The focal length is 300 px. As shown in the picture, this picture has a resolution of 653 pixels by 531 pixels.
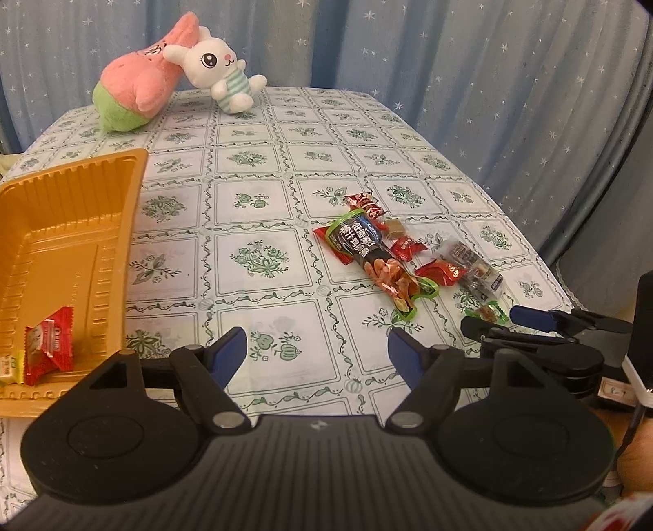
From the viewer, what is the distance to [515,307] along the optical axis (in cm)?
24.0

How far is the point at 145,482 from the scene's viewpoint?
0.121 feet

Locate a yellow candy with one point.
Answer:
(10, 368)

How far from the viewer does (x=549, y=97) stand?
2.327 ft

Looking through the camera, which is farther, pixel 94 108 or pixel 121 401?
pixel 94 108

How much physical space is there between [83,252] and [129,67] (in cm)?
32.4

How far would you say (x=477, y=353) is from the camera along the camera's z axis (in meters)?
0.24

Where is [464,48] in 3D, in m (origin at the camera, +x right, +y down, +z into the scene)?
(0.402, -0.577, 0.618)

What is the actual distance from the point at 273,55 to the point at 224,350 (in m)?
0.74

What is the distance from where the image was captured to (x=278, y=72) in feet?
2.11

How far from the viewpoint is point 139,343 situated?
0.662 feet

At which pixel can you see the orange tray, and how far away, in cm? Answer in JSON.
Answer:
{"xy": [82, 204], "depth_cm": 26.3}

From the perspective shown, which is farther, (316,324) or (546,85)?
(546,85)

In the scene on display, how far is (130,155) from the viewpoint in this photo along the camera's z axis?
26.2 centimetres

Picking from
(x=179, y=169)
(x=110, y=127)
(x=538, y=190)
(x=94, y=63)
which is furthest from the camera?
(x=538, y=190)

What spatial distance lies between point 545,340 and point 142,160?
1.245ft

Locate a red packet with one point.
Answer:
[51, 345]

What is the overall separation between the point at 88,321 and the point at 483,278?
1.208 feet

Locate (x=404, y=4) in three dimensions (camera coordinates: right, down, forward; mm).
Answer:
(214, -629, 537)

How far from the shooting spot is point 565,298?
11.78 inches
